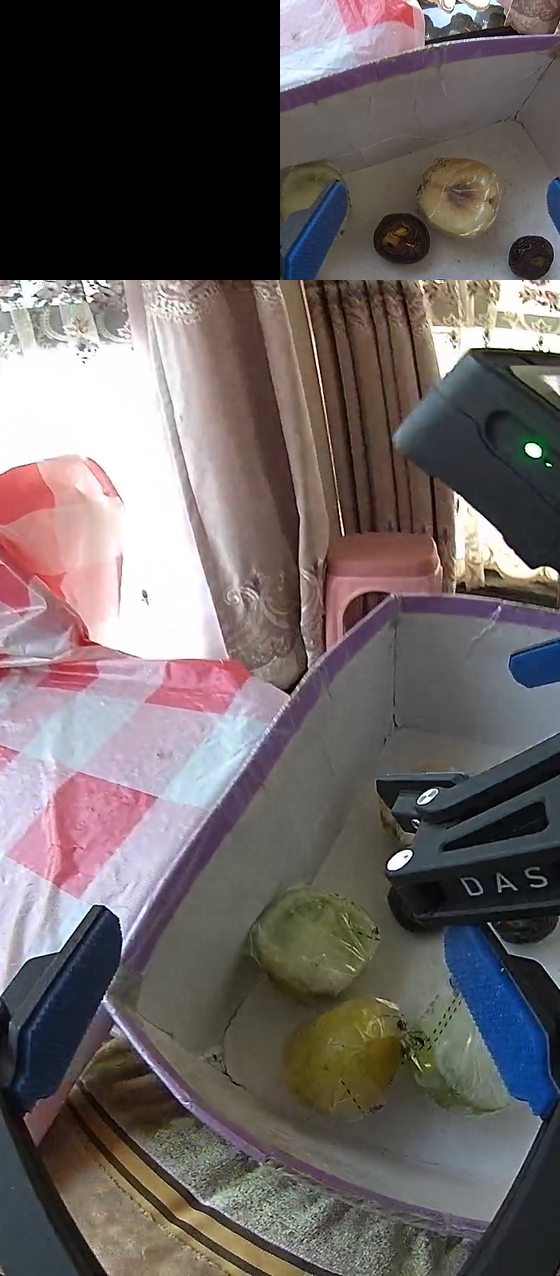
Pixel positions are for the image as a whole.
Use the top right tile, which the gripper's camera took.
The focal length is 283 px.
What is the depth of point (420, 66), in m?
0.17
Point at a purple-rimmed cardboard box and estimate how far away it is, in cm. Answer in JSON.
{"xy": [367, 77], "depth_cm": 15.3}
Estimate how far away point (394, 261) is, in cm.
18.0
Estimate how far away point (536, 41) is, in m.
0.19
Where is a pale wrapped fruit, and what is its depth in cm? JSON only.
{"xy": [459, 197], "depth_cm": 20.0}
